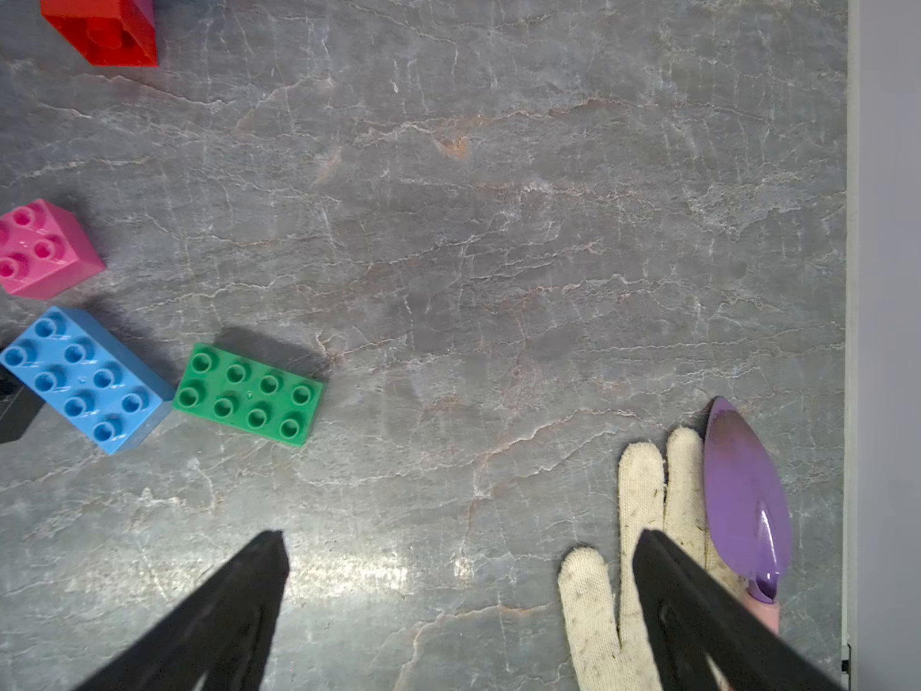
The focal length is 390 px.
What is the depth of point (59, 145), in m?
0.200
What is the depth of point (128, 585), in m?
0.194
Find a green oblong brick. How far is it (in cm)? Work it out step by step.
Pixel: (248, 395)
Edges: (184, 374), (314, 417)
Apparent size = sqrt((314 - 184)^2 + (417 - 374)^2) = 137 px
Physical size ≈ 6.5 cm
Distance from the camera = focal length * physical size / apparent size = 390 * 6.5 / 137 = 18.5 cm
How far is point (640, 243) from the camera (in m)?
0.263
